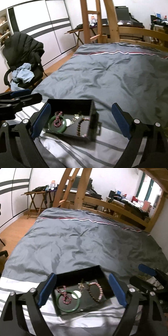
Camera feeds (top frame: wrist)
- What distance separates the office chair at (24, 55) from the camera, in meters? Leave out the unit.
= 0.977
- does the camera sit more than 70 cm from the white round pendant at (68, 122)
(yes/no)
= no
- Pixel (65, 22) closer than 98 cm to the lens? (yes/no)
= no
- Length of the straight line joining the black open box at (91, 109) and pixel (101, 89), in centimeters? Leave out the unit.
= 14.4
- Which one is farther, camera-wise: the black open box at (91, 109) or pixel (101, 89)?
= pixel (101, 89)
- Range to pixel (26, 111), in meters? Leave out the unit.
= 0.319
